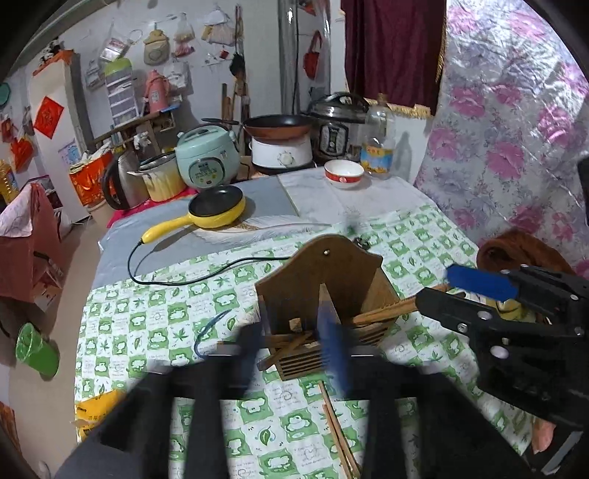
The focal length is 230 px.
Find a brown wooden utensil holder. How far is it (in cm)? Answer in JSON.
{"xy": [324, 299], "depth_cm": 22.7}
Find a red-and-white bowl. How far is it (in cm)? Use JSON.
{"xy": [343, 173], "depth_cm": 61.5}
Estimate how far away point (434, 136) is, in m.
0.526
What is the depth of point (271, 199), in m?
0.622
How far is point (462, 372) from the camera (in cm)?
25.3
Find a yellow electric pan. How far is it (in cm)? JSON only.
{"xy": [214, 212], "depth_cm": 51.2}
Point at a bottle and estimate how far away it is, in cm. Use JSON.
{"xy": [379, 144], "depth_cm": 62.1}
